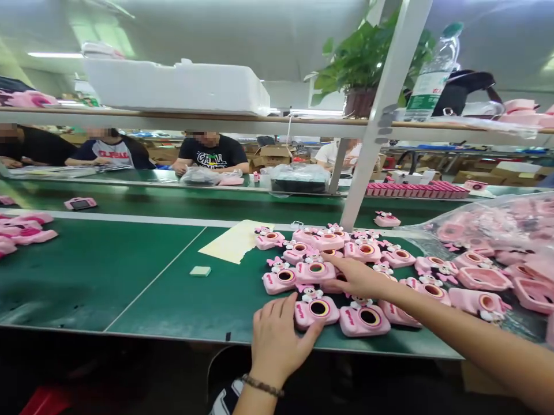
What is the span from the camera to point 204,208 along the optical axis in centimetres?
135.4

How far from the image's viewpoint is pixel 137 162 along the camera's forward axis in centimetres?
191.4

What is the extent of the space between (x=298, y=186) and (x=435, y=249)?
710mm

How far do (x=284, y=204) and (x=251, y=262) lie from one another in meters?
0.589

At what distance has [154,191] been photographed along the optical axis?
148.7 cm

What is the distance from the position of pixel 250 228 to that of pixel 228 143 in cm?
117.3

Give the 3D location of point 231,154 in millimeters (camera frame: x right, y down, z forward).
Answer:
(-369, -590, 1553)

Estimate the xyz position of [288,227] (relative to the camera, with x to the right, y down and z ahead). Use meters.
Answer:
(0.046, 0.105, 0.697)

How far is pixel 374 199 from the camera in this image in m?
1.082

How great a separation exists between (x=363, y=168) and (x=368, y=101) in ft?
0.885

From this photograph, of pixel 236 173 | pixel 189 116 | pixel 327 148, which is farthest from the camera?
pixel 327 148

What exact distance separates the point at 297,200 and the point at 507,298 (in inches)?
33.45

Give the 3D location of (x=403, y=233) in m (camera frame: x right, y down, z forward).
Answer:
(0.481, 0.130, 0.641)

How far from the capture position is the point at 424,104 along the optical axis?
0.416m

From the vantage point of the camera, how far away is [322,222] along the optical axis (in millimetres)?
1005

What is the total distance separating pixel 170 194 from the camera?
4.673 feet

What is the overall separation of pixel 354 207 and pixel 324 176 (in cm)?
50.6

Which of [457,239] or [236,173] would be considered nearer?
[457,239]

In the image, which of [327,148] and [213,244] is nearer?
[213,244]

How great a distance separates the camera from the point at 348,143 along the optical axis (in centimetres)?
85.8

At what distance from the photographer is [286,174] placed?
1066 mm

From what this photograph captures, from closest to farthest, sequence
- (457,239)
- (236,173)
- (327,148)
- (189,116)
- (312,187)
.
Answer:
1. (189,116)
2. (457,239)
3. (312,187)
4. (236,173)
5. (327,148)
